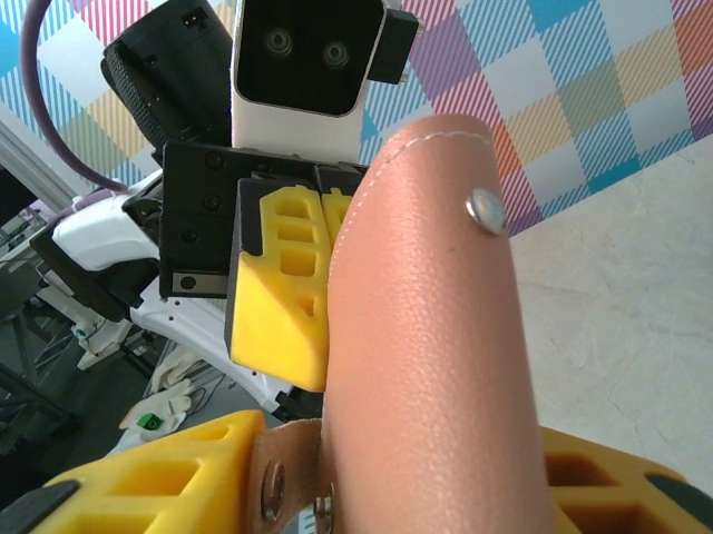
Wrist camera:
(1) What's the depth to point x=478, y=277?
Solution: 6cm
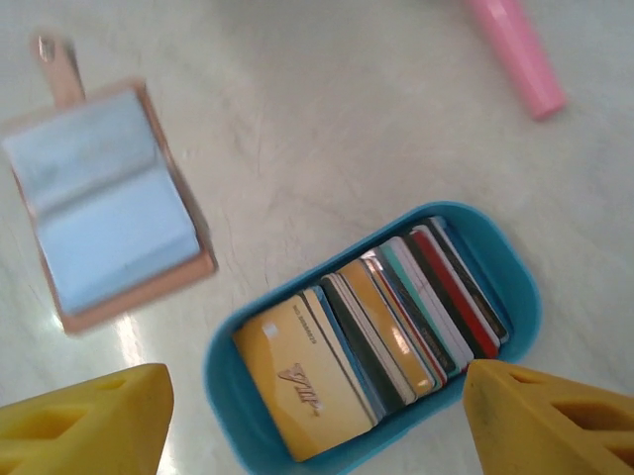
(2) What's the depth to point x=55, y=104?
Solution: 29cm
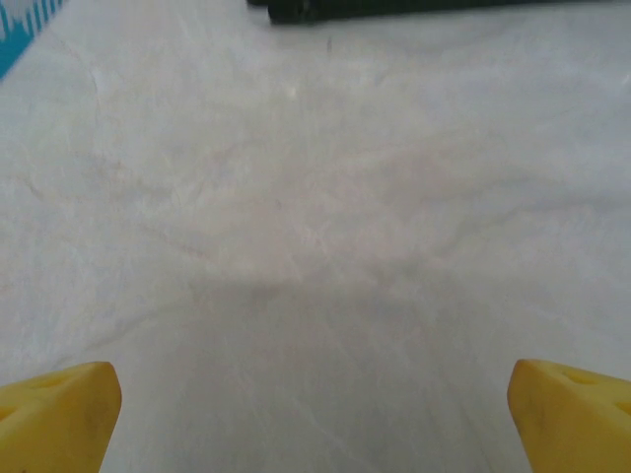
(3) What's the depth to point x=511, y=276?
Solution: 14cm
